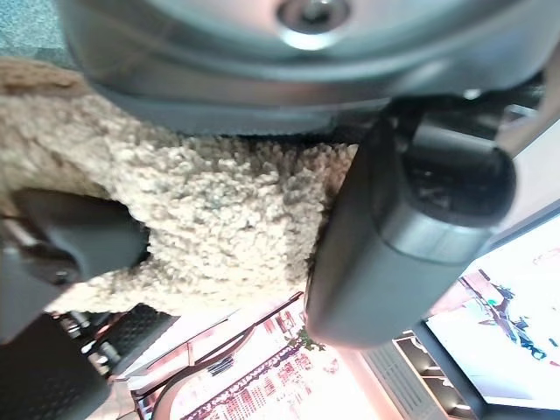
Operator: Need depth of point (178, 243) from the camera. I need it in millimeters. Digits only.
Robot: 88
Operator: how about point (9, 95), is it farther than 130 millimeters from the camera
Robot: No
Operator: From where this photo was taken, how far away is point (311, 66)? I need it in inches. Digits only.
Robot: 2.0
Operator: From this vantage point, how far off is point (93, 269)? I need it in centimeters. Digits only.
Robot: 7.9
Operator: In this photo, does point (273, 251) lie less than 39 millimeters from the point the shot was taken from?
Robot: No
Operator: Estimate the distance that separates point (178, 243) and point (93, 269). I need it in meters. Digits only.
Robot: 0.025
